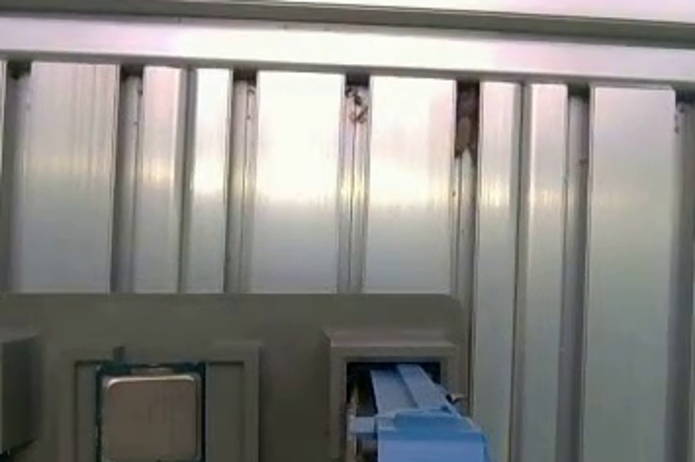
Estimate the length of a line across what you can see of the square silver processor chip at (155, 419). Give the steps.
Real size ≈ 3.2 cm
Endpoints: (100, 419), (200, 419)
Apparent size = 200 - 100 = 100 px
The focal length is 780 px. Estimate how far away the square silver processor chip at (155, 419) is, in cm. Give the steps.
Depth = focal length · real size / apparent size = 780 · 3.2 / 100 = 25.0 cm
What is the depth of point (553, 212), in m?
0.280
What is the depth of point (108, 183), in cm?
27.4
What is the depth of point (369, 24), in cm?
28.7
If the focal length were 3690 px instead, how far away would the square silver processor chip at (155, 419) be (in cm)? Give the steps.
Depth = focal length · real size / apparent size = 3690 · 3.2 / 100 = 118.1 cm
